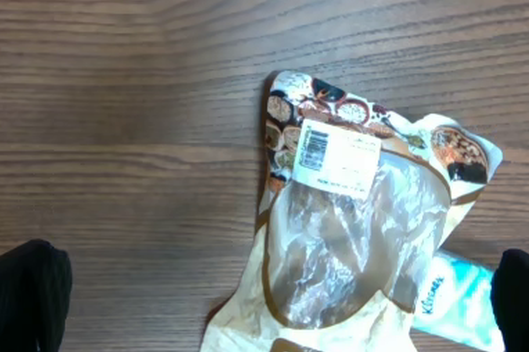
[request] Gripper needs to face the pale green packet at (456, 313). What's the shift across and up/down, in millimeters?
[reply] 121 mm right, then 186 mm down
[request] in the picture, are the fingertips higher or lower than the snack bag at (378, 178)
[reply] Lower
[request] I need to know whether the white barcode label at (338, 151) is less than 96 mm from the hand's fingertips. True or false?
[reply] False
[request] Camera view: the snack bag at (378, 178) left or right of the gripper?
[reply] Right
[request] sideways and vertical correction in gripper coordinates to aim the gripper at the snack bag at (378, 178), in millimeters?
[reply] 61 mm right, then 84 mm down
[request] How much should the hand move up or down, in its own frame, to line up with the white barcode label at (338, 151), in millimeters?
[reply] 69 mm down
